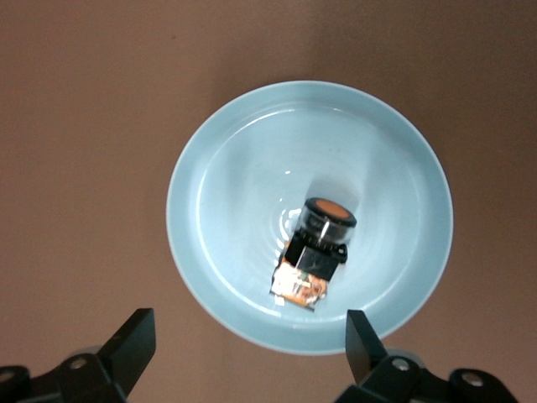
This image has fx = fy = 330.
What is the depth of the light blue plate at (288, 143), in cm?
21.8
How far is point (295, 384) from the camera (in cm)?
26.5
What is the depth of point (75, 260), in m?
0.271
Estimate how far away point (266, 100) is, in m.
0.204
